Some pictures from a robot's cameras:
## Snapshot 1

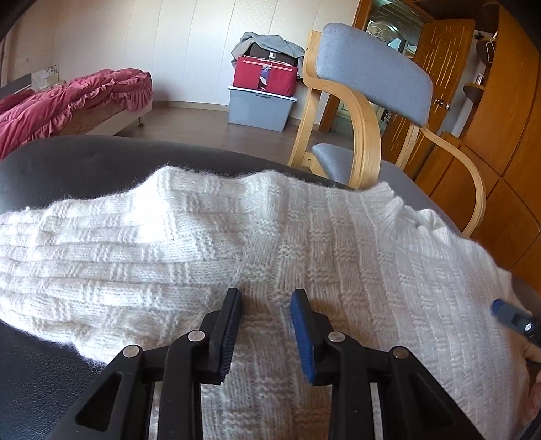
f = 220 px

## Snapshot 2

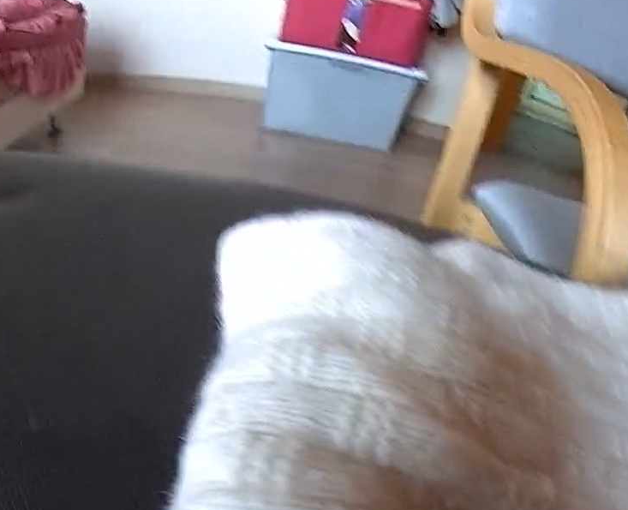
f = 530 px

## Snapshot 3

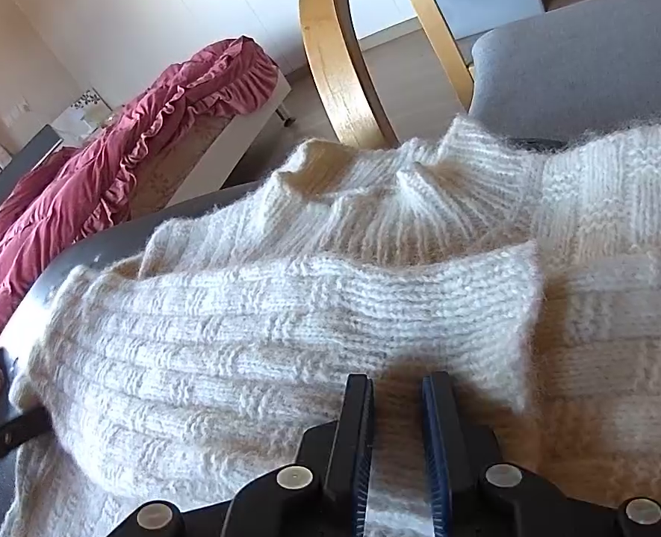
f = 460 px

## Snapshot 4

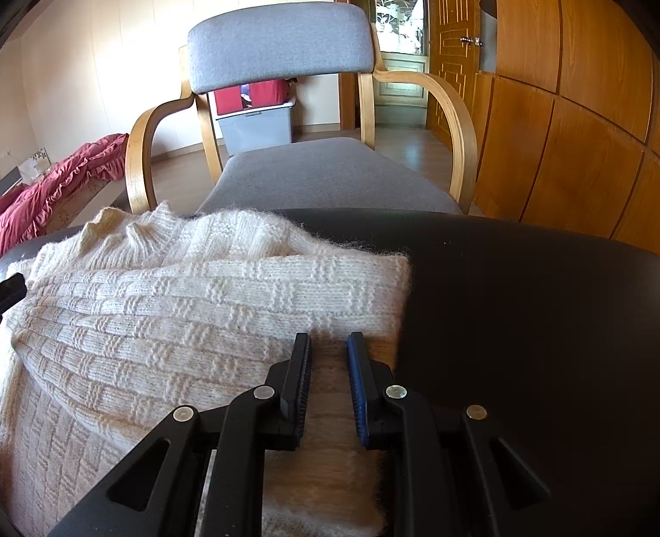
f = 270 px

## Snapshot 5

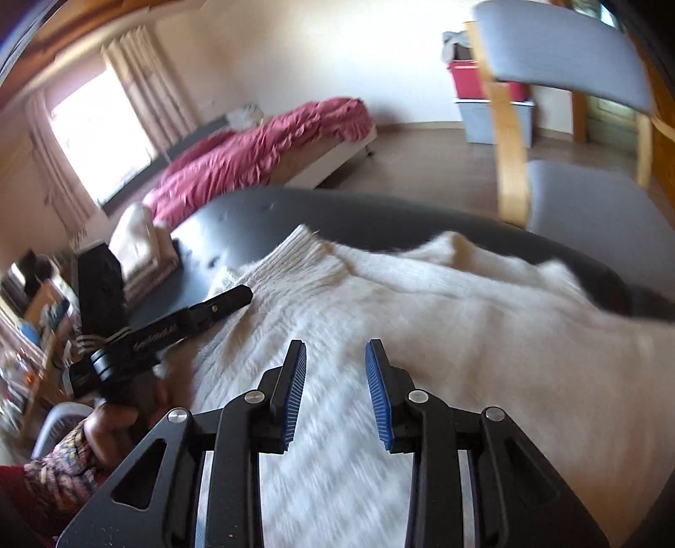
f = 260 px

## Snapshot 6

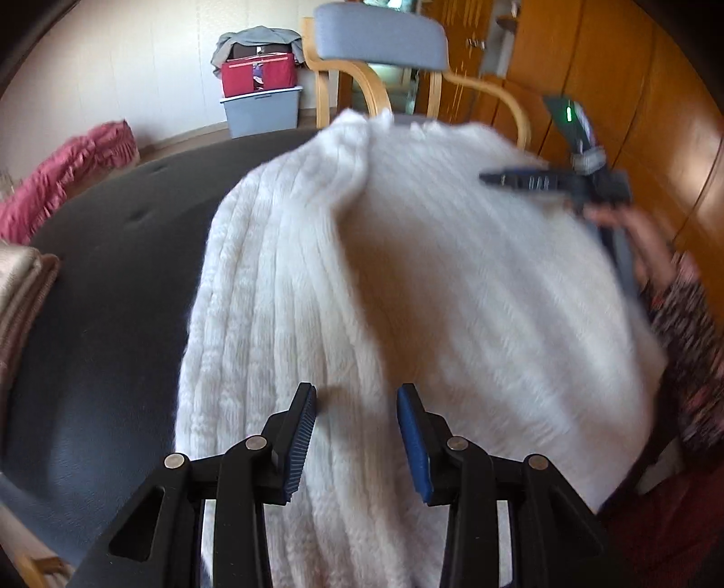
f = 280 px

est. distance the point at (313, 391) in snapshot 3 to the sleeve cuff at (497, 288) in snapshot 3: 6 cm
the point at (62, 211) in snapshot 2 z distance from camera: 27 cm
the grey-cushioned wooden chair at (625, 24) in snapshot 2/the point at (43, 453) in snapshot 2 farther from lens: the grey-cushioned wooden chair at (625, 24) in snapshot 2
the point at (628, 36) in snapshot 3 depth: 35 cm
